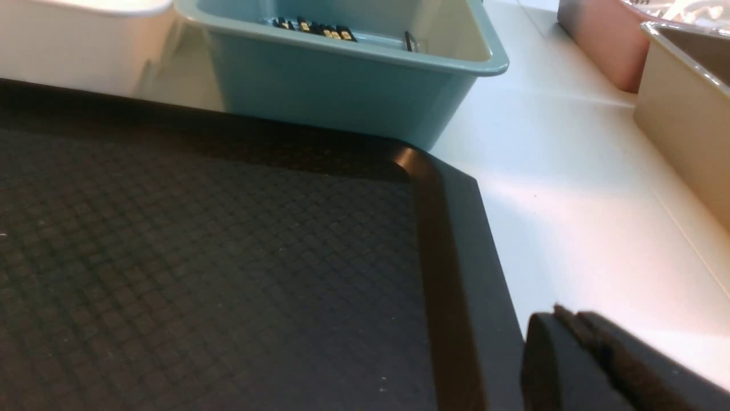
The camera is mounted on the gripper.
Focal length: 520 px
Give the 3D distance separating the spot at (609, 127) and the white table @ (571, 171).
11.0 centimeters
Work out whether the spot at (104, 301) or the tan container @ (684, 114) is the more distant one.
the tan container @ (684, 114)
Tell me how far into the scene the white table @ (571, 171) sits, measured from the camera.
42.9 centimeters
Guess how far the spot at (268, 243) is from the lens.
29.9 centimeters
How far is the spot at (348, 262) from where the picture was taken?
29.8 centimeters
i need the depth for the spot at (662, 274)
34.2 centimeters
Measure how far the spot at (348, 262) and the tan container @ (684, 114) are from each other.
33.1 centimeters
Work out how far the spot at (609, 127) is from the camera's viewpoint.
50.4 centimeters
